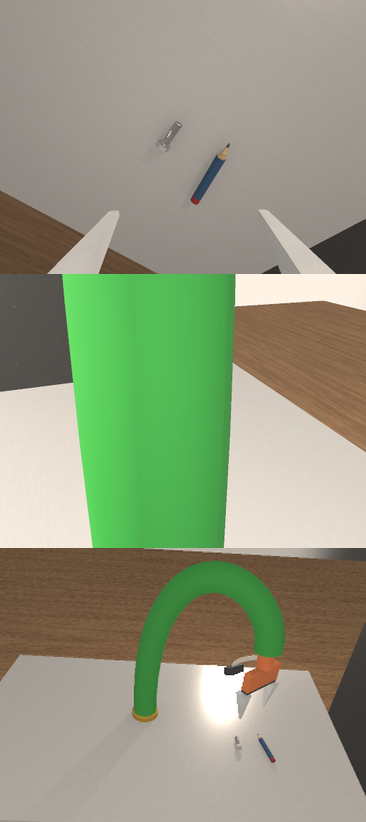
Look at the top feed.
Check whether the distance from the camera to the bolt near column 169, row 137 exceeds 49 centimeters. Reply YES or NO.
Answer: NO
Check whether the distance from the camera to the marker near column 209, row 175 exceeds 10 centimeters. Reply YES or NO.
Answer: YES
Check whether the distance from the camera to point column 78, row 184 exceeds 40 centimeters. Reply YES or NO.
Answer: NO
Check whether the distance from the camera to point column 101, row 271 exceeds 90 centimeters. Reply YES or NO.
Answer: YES
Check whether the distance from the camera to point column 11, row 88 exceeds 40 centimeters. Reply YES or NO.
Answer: NO
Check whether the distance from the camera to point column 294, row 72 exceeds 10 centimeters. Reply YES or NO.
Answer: YES
